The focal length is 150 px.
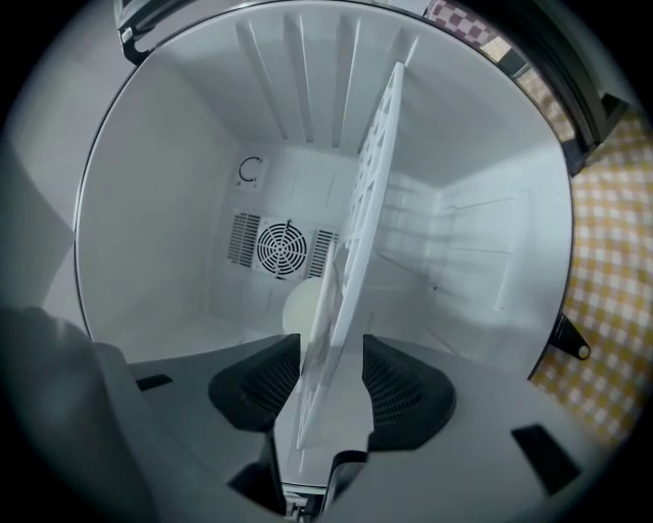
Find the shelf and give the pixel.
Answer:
(372, 184)

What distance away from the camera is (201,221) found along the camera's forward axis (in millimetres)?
195

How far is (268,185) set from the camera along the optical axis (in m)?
0.227

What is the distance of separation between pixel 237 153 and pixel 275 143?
70 millimetres

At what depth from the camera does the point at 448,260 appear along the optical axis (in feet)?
0.647

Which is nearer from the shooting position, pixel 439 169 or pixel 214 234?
pixel 439 169

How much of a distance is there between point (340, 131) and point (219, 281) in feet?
0.997

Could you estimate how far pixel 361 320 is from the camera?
0.259 m

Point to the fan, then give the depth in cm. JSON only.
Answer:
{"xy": [282, 249], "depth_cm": 23.4}

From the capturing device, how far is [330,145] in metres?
0.200

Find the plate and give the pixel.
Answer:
(299,305)

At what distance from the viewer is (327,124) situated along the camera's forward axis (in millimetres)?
156

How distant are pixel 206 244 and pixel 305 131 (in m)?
0.232

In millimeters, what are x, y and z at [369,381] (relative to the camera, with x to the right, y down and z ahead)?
(31, 84, 91)

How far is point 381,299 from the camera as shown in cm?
25.4

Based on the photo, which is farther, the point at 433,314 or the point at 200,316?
the point at 200,316

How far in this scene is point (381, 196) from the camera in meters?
0.075

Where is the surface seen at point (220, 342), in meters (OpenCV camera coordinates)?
(-0.177, 0.135, 0.215)

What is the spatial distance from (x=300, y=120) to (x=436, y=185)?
23.5cm

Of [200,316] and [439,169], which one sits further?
[200,316]
